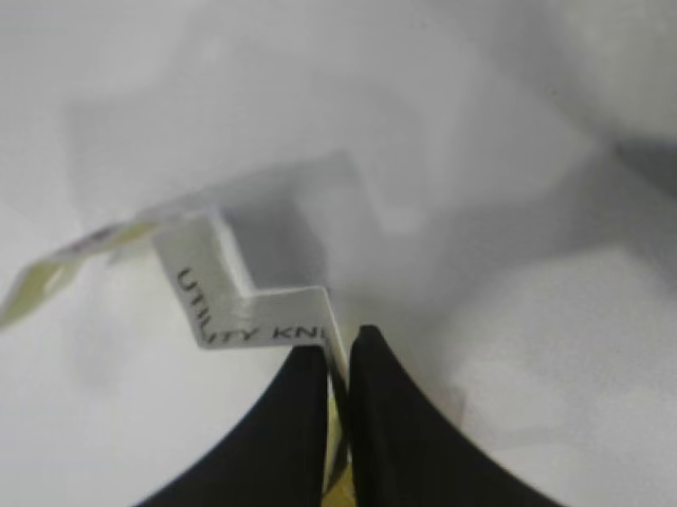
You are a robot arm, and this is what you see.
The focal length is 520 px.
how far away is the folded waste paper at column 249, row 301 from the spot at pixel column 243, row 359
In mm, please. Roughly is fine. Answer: 18 millimetres.
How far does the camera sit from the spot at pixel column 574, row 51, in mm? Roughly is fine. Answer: 114 millimetres.
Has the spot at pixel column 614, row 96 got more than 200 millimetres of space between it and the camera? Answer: No.
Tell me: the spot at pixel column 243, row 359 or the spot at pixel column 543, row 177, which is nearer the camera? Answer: The spot at pixel column 543, row 177.
